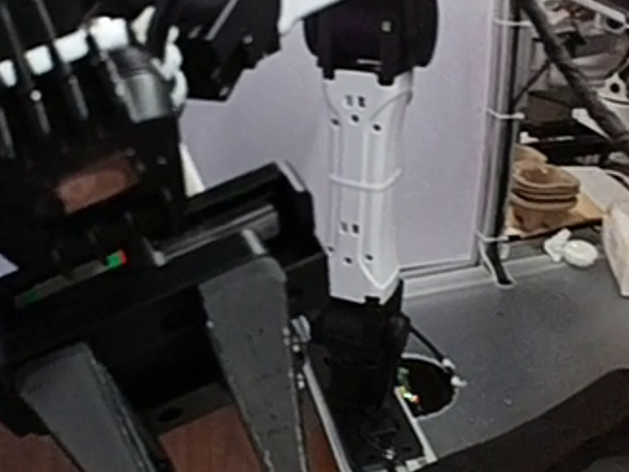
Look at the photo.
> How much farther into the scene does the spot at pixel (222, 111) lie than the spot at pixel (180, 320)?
54.1 cm
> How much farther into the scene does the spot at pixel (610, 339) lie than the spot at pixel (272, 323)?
57.7 cm
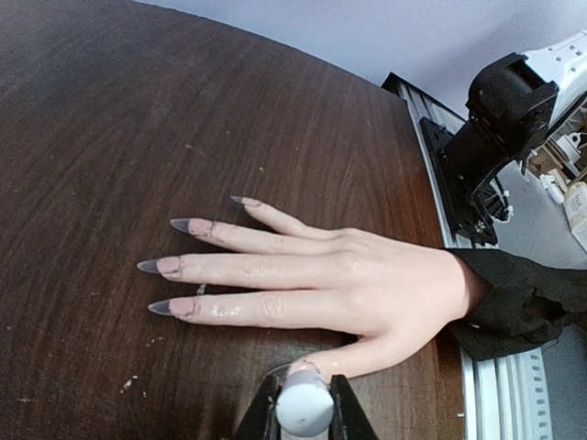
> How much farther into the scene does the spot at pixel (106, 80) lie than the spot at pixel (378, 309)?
5.7 cm
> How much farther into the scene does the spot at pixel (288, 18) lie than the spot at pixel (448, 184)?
8.4 cm
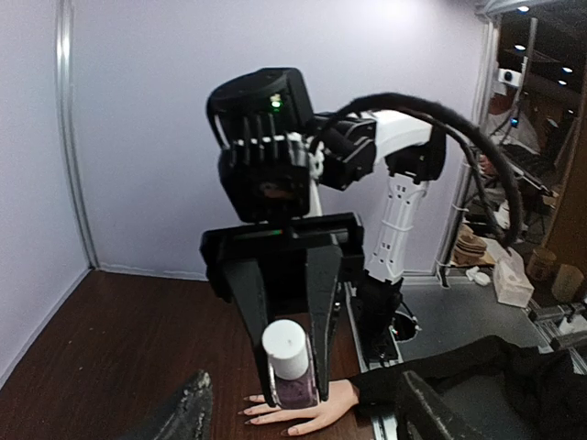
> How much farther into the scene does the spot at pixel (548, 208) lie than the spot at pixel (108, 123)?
276.0 cm
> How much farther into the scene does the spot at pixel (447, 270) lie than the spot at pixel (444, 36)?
26.8 cm
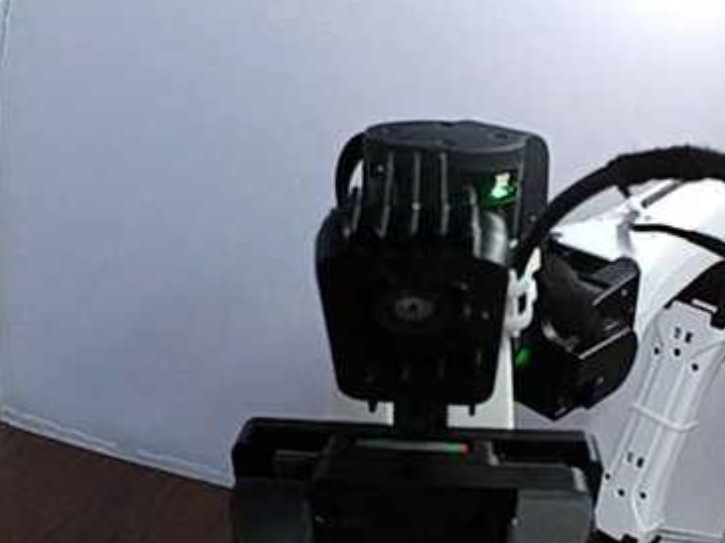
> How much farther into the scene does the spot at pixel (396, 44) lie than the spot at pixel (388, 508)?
49.8 cm
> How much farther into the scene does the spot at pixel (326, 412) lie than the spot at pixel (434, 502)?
59.2 cm
